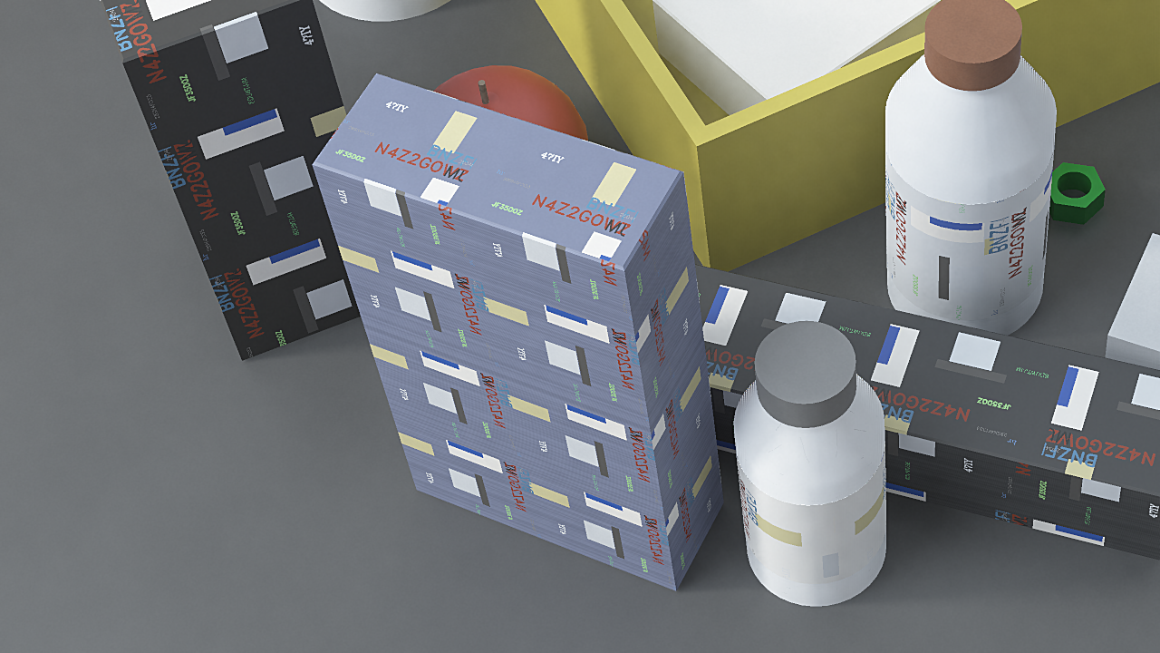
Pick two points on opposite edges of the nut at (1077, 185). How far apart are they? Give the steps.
True span ~ 2.1 cm
Opposite edges: (1073, 222), (1080, 165)
Span in the image = sqrt((1080 - 1073)**2 + (222 - 165)**2) = 57 px
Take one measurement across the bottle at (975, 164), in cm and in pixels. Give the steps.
True span ~ 5.4 cm
Opposite edges: (886, 159), (1051, 170)
Span in the image = sqrt((1051 - 886)**2 + (170 - 159)**2) = 165 px
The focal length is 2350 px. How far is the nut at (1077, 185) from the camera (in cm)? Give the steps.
Depth = focal length * true span / span in the image = 2350 * 2.1 / 57 = 86.6 cm
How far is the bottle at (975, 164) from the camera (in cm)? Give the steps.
Depth = focal length * true span / span in the image = 2350 * 5.4 / 165 = 76.9 cm
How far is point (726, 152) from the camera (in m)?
0.804
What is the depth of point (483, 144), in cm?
66.9
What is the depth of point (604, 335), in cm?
67.0
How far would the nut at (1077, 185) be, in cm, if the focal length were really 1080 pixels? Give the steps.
Depth = focal length * true span / span in the image = 1080 * 2.1 / 57 = 39.8 cm
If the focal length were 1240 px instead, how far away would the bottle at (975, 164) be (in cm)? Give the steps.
Depth = focal length * true span / span in the image = 1240 * 5.4 / 165 = 40.6 cm
